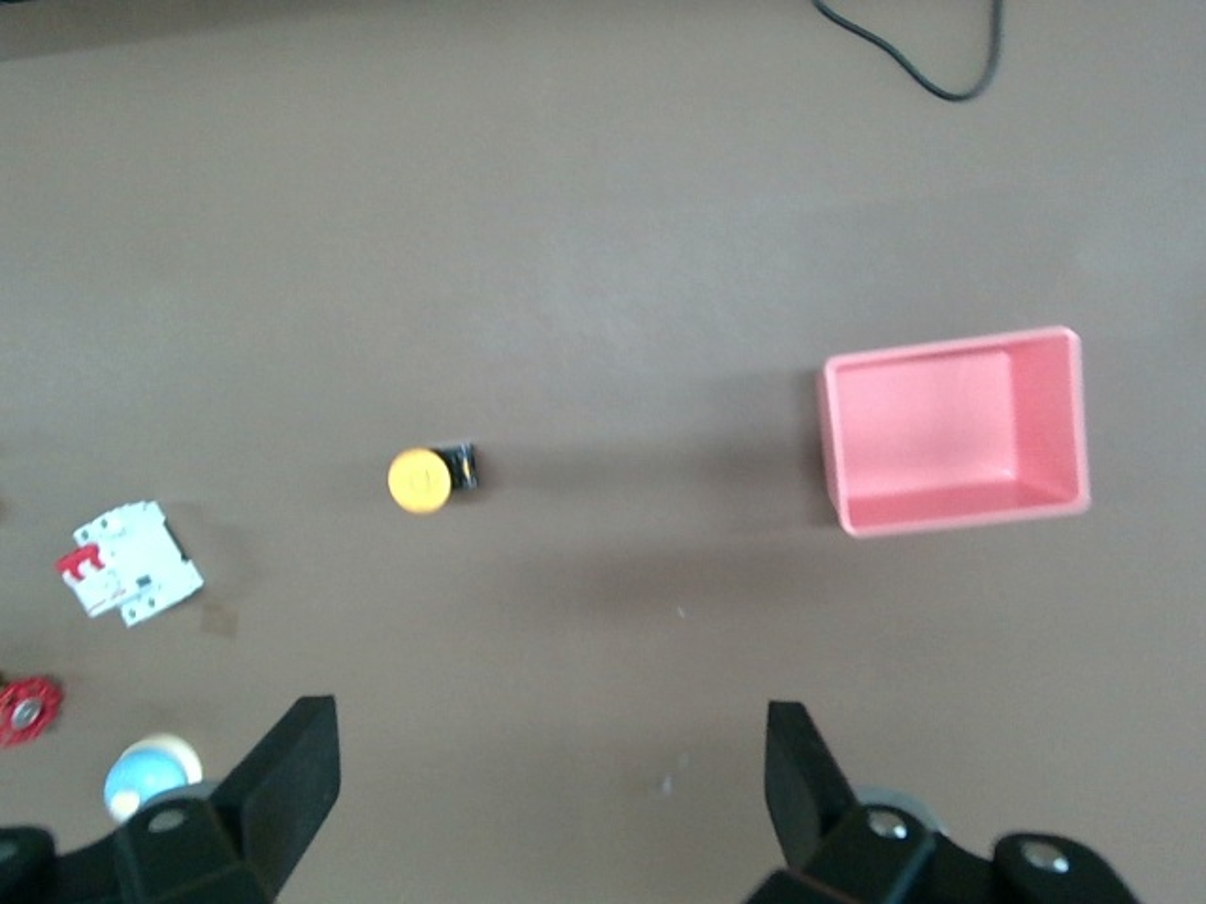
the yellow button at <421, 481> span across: 1.5 inches.
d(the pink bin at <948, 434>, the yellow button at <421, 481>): 14.0 inches.
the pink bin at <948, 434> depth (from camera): 19.6 inches.
